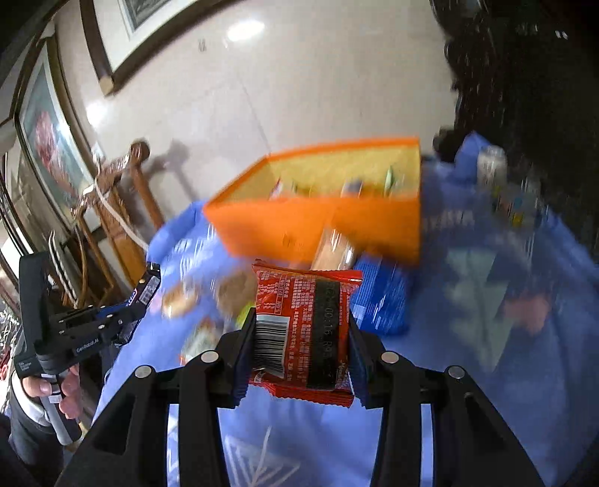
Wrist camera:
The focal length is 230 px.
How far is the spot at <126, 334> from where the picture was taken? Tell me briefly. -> Roughly 19.2 centimeters.
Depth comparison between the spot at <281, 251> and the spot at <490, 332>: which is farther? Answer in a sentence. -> It's the spot at <281, 251>.
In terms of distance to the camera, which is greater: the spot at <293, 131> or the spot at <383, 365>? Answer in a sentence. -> The spot at <293, 131> sits farther back.
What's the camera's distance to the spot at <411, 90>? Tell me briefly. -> 36.1 centimeters or so.
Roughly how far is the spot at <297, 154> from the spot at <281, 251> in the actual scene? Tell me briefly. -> Close to 23.2 centimeters.
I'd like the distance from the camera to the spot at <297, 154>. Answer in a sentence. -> Its depth is about 45.5 centimeters.
